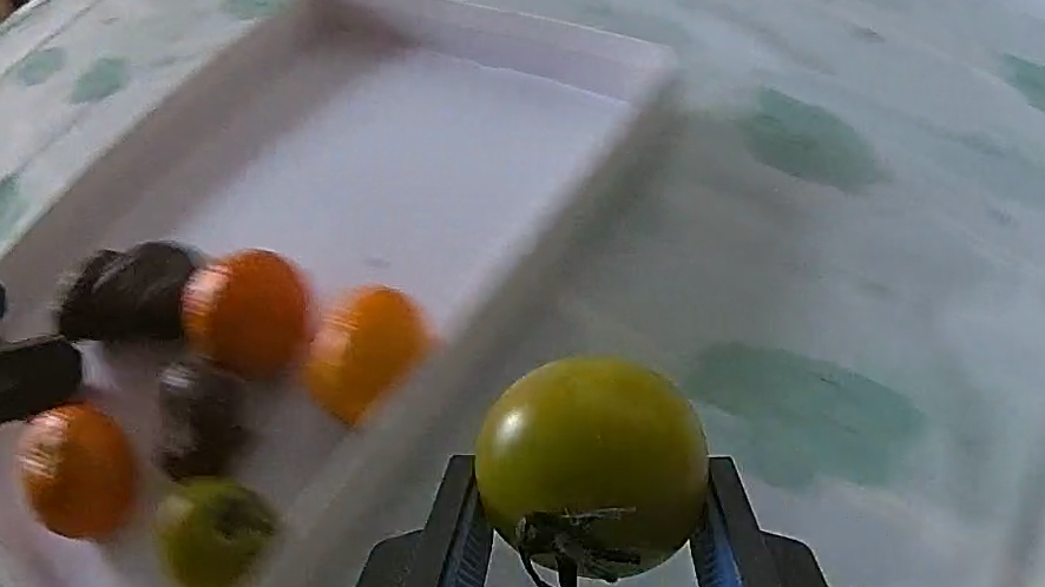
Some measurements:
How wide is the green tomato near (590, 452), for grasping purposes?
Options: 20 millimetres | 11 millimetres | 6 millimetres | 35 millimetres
35 millimetres
